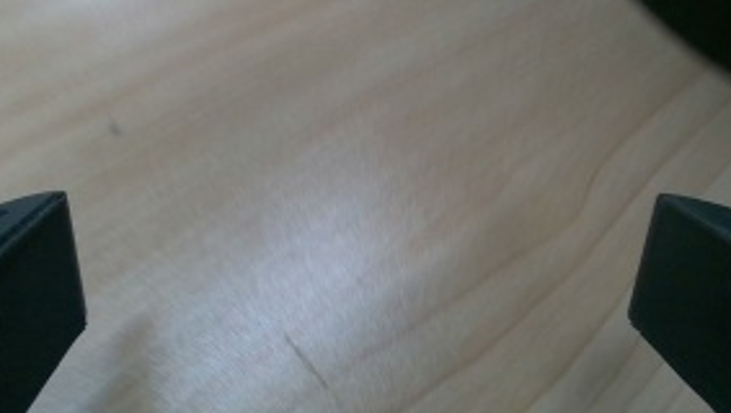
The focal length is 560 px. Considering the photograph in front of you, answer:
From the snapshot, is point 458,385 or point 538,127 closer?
point 458,385

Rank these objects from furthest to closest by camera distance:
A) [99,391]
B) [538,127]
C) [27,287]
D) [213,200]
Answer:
1. [538,127]
2. [213,200]
3. [99,391]
4. [27,287]

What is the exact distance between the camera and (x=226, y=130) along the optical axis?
0.453 feet

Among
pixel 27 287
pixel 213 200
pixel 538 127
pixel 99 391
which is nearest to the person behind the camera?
pixel 27 287

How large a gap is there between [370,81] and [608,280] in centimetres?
7.7

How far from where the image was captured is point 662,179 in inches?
5.86

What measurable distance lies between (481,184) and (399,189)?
0.82 inches

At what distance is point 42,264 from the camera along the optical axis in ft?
0.24

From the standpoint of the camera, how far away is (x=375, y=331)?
0.12 m

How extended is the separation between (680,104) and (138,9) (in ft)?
0.50

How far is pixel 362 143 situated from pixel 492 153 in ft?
0.11

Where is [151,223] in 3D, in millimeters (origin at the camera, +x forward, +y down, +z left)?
(123, 4, 49)

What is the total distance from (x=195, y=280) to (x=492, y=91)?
3.66 inches

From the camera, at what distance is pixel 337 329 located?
11.8 centimetres

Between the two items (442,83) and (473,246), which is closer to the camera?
(473,246)

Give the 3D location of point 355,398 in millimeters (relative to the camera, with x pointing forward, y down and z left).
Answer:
(112, 39, 2)

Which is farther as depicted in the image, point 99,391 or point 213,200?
point 213,200

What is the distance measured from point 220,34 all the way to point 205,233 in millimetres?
61

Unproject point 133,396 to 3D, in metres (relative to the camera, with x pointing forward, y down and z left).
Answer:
(0.105, 0.037, 0.046)

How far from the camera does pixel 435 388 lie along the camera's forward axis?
0.377ft

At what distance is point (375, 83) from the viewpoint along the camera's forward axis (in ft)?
0.50

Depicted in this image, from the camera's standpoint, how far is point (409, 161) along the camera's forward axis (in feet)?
0.46

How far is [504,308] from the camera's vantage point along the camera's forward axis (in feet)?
0.41
